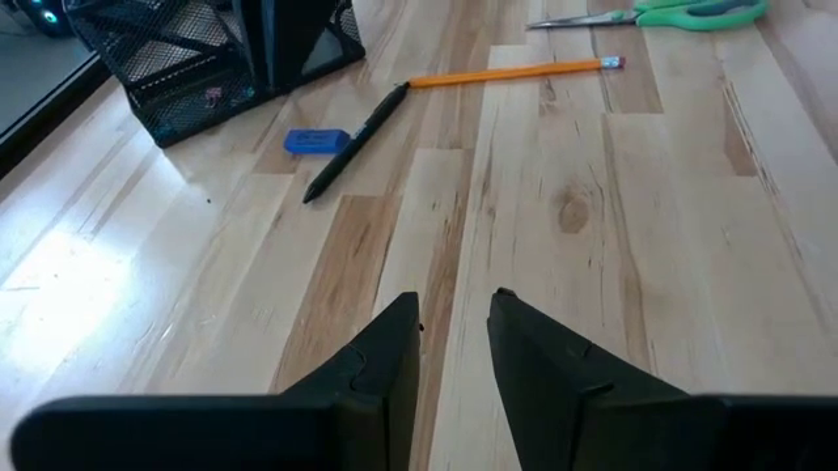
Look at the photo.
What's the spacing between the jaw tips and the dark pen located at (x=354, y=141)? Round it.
23 cm
